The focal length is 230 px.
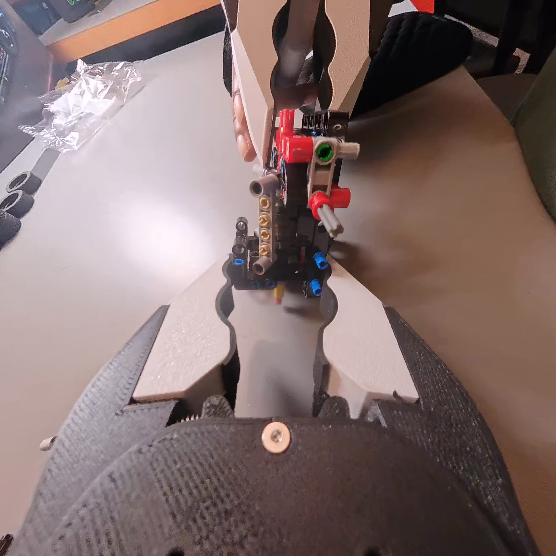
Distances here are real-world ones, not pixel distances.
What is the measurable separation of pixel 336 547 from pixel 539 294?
176 mm

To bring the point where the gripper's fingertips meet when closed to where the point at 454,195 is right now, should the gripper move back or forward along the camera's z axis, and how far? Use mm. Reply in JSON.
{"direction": "forward", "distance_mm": 25}

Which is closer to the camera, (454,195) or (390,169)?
(454,195)

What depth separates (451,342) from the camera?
0.135 metres

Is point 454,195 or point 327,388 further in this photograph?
point 454,195

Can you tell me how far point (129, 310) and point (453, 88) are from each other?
0.371 metres

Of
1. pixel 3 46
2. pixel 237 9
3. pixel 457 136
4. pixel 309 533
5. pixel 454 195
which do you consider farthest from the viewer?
pixel 3 46

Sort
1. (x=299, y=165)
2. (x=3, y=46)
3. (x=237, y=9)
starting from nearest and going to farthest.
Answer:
(x=299, y=165) < (x=237, y=9) < (x=3, y=46)

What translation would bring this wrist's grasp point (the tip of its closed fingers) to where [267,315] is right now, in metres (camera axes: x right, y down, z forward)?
(-0.008, 0.042, 0.018)

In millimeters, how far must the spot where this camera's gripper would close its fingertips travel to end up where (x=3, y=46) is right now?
649

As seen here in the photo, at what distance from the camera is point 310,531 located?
0.039 m

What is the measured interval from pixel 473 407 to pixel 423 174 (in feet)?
0.630

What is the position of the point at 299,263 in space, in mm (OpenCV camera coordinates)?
(11, -8, 125)

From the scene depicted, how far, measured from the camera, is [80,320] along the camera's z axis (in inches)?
8.31

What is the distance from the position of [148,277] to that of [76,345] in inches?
3.16

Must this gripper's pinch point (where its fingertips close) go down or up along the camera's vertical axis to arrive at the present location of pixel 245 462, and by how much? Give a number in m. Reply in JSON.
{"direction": "down", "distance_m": 0.051}

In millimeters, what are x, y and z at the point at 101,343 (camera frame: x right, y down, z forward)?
(-147, 54, 194)

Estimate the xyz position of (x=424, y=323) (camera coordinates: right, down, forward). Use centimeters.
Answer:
(9.0, 2.8, 14.3)

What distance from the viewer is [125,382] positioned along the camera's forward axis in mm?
65

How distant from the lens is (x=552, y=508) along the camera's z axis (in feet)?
0.324

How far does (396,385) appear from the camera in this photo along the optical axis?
0.065 metres

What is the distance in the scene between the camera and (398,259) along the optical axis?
16.5cm

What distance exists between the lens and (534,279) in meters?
0.139

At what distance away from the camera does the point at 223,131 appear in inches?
11.66

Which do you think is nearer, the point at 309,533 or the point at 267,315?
the point at 309,533

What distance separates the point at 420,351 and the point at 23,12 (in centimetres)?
101.1

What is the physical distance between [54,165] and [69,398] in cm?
38.8
